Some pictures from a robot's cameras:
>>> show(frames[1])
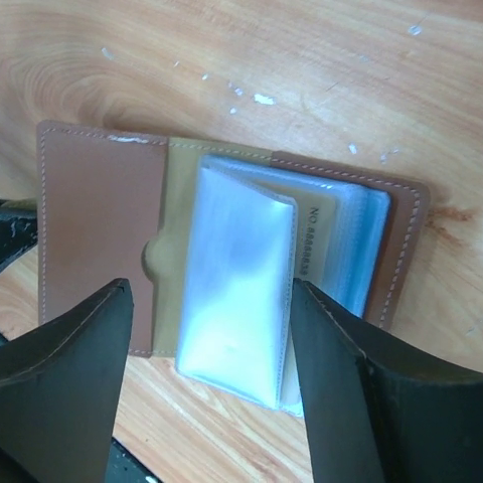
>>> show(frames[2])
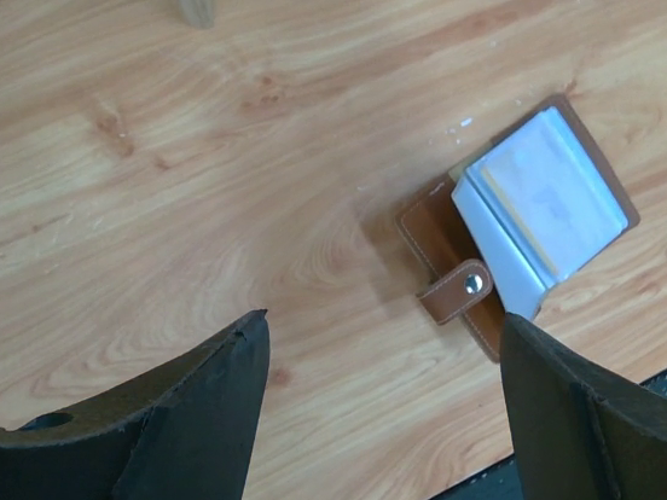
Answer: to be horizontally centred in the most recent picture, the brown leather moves left.
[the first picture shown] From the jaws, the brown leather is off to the left as seen in the photo.
